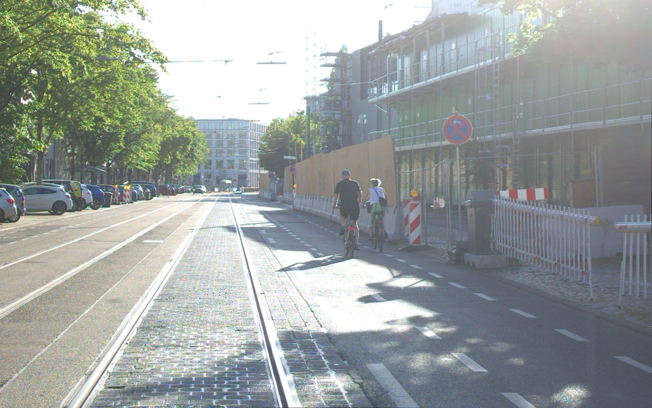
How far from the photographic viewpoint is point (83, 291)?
16067mm

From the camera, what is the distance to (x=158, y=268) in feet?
68.5

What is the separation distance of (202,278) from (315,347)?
7723 millimetres

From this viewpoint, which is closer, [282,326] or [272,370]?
[272,370]

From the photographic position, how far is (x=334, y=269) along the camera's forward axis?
21.1 metres

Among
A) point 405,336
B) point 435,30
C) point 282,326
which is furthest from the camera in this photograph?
point 435,30

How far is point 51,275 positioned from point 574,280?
8510 mm

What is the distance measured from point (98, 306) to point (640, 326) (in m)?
6.54

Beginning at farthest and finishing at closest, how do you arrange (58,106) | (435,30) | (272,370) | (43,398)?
(58,106) → (435,30) → (272,370) → (43,398)

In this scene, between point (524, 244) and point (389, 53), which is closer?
point (524, 244)

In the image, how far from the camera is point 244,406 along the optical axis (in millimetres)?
8097

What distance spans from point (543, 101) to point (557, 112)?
145 cm

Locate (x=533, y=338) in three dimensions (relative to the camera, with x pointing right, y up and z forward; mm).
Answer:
(2165, -1412, 11984)

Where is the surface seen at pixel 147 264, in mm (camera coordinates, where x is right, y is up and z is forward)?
(-3234, -1183, 21407)

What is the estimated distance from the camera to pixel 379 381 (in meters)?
9.19

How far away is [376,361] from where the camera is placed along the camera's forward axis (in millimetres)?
10244

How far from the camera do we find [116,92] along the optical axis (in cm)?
6709

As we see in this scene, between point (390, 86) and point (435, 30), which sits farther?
point (390, 86)

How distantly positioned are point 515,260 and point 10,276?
29.4 feet

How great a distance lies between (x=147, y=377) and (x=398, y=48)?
5196 centimetres

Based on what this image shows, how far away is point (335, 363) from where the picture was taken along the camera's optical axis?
33.2ft

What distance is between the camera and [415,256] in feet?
84.5

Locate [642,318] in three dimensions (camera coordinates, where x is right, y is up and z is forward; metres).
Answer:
(3.82, -1.42, 13.95)
